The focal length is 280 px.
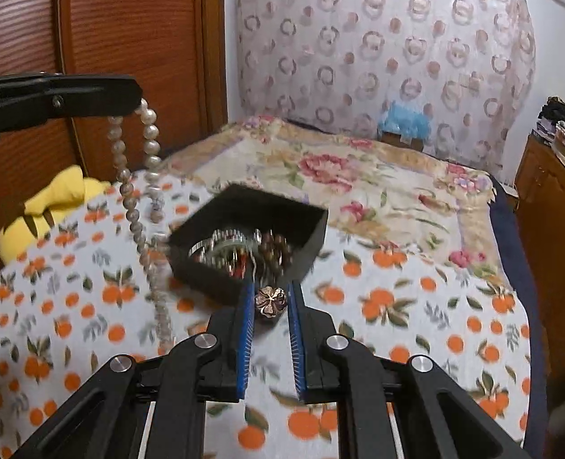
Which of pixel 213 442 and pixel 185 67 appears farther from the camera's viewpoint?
pixel 185 67

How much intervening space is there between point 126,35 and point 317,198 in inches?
37.61

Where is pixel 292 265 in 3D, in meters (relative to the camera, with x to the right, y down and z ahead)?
(0.008, 0.030, 0.232)

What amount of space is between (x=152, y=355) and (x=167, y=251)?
104 millimetres

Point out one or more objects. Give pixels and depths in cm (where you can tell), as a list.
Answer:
- wooden wardrobe [129,17]: 68.7 cm
- open black jewelry box [201,272]: 24.6 cm
- pearl necklace [149,169]
- orange-print blanket [384,322]: 25.2 cm
- bronze flower-shaped ornament [270,300]: 12.7 cm

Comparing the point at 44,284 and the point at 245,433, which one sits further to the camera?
the point at 44,284

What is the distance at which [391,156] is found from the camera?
47.70 inches

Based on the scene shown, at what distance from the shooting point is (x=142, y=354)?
0.216 meters

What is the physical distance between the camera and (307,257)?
0.273 metres

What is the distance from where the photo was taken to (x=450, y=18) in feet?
3.845

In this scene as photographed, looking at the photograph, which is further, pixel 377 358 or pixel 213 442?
pixel 213 442

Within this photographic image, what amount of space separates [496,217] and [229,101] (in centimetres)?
216.4

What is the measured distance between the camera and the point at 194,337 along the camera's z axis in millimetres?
79

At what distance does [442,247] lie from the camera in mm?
741

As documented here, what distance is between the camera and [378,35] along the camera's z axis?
1480 millimetres

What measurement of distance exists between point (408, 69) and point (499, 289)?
185.1 centimetres

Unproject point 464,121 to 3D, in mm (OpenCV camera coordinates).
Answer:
(1295, -746, 1528)

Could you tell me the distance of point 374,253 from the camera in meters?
0.321
